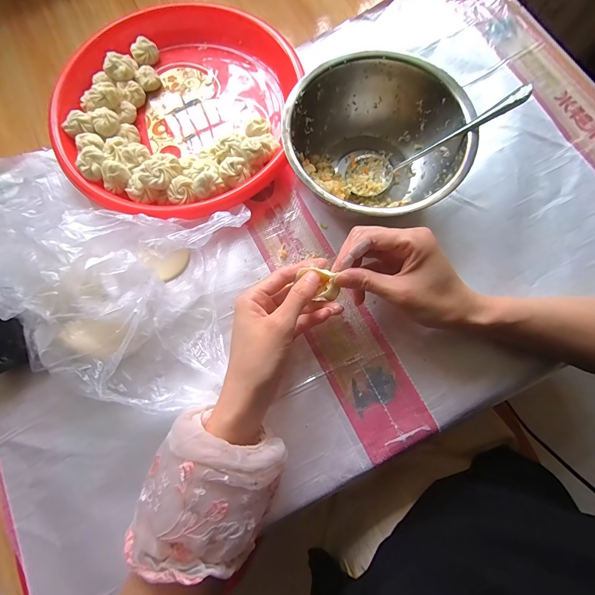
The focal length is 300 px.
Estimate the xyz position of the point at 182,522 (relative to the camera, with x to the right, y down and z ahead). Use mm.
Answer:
(-78, 153, 202)

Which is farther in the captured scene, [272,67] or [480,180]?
[272,67]

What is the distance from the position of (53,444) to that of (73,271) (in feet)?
0.595

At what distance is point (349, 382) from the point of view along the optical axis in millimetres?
303

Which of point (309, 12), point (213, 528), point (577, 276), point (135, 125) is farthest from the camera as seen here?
point (309, 12)

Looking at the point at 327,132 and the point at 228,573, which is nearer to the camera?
the point at 228,573

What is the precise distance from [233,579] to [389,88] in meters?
0.765

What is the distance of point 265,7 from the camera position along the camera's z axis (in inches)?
17.34

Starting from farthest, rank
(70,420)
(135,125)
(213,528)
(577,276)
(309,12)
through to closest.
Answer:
1. (309,12)
2. (135,125)
3. (577,276)
4. (70,420)
5. (213,528)

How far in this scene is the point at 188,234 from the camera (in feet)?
0.898

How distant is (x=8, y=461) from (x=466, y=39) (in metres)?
0.737

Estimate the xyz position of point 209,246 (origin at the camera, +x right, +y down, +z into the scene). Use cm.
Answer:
(-10.0, -5.7, 34.0)

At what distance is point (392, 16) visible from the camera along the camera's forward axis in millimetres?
421

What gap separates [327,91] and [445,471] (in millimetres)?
475

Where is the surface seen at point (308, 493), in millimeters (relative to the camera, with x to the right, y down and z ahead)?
(10, 184, 280)

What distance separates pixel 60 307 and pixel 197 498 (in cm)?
18.2

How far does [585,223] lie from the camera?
340mm

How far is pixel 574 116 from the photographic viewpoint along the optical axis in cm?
37.4

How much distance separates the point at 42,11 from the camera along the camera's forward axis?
44.2cm

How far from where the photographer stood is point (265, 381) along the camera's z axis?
232 millimetres

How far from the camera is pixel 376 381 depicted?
0.989 ft

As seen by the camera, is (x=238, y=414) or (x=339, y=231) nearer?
(x=238, y=414)

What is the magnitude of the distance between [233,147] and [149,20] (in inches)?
8.98
